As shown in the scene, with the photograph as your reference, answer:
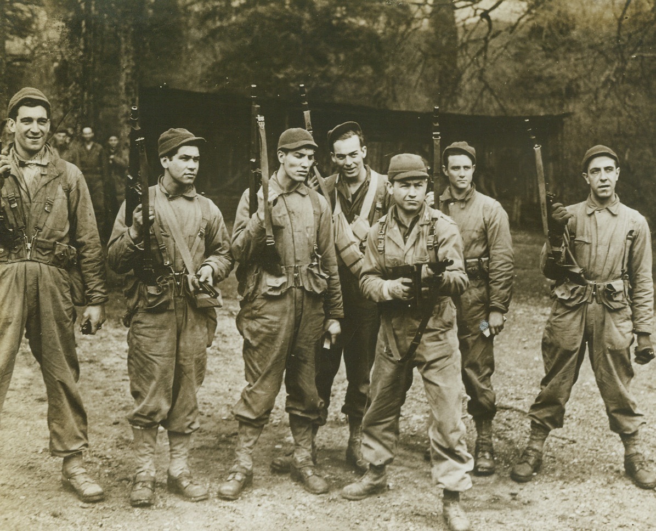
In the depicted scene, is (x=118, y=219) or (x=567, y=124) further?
(x=567, y=124)

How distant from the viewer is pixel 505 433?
556 centimetres

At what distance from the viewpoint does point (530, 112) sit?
30.3 ft

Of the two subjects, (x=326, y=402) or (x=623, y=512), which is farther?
(x=326, y=402)

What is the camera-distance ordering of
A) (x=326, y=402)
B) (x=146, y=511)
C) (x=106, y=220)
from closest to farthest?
(x=146, y=511) < (x=326, y=402) < (x=106, y=220)

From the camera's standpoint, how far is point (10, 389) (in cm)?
607

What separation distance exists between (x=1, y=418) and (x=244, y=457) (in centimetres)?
231

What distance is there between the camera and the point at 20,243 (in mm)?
4043

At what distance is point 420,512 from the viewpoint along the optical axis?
4.17 meters

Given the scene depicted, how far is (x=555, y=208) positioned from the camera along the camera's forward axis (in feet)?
15.0

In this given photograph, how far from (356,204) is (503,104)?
16.6 ft

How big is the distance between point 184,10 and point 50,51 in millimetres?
1657

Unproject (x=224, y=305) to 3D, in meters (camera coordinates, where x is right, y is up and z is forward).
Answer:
(-1.33, -0.51, 8.47)

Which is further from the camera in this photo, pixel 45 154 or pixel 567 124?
pixel 567 124

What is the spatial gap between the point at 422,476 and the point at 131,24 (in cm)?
624

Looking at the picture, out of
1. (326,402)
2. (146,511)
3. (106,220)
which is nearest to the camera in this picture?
(146,511)

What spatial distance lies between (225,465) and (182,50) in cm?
529

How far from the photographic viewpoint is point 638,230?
15.1ft

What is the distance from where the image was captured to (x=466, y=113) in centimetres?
917

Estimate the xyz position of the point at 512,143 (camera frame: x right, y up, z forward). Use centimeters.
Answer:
(268, 177, 966)

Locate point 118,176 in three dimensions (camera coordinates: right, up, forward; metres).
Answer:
(-2.61, 1.11, 8.26)

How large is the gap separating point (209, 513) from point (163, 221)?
1.82 metres

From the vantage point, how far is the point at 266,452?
5.14 meters
